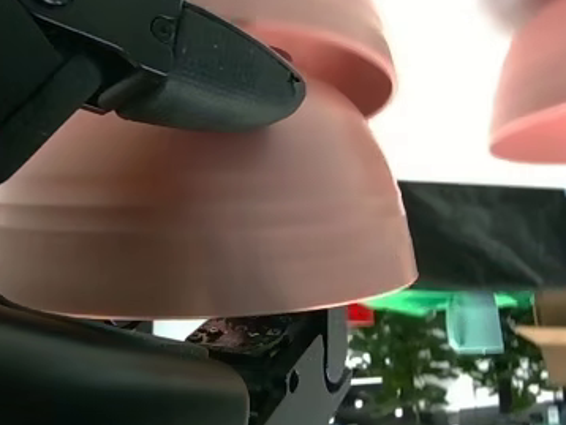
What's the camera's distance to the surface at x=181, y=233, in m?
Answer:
0.114 m
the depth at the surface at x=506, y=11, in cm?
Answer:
27.6 cm
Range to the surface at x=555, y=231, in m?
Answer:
0.923 m
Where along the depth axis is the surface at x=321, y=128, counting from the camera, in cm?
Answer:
13.4 cm
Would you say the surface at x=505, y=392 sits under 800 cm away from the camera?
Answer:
yes
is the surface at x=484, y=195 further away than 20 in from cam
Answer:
yes
